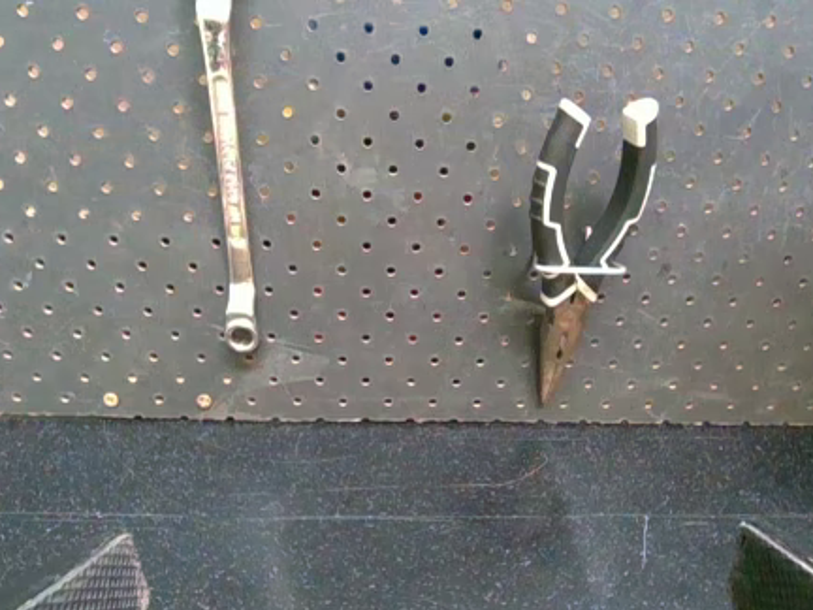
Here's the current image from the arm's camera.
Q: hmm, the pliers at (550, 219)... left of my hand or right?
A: right
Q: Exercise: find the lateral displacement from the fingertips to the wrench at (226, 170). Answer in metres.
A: 0.110 m to the left
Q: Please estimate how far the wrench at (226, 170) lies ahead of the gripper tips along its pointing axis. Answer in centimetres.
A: ~22.4 cm
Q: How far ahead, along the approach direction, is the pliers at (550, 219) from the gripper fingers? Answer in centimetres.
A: ~20.4 cm
